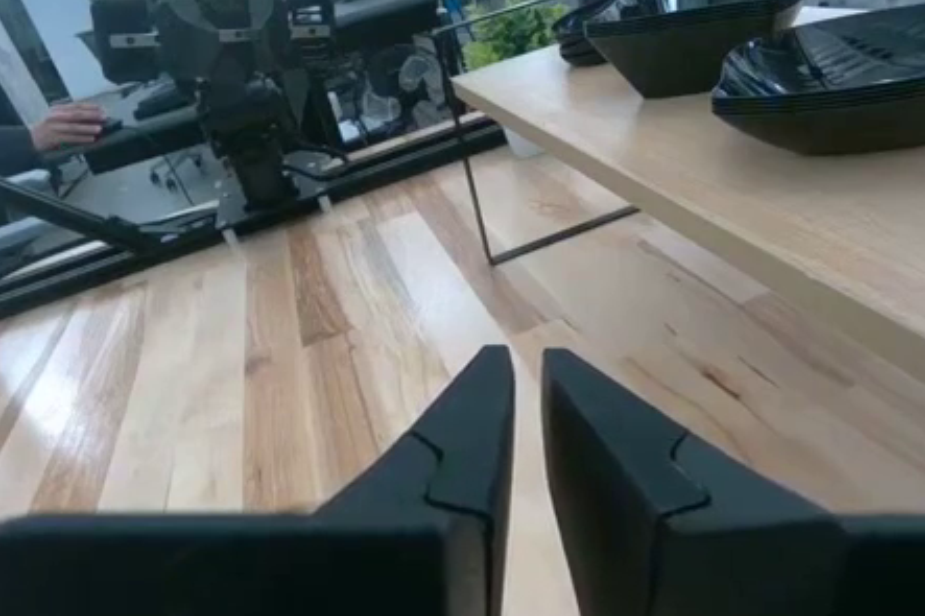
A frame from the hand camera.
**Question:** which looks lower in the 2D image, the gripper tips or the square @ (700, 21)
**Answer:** the gripper tips

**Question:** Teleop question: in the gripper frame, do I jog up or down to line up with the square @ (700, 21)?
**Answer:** up

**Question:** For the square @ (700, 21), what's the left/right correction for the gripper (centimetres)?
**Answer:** 8.6 centimetres right

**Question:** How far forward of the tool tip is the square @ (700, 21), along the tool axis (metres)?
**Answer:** 0.192 metres

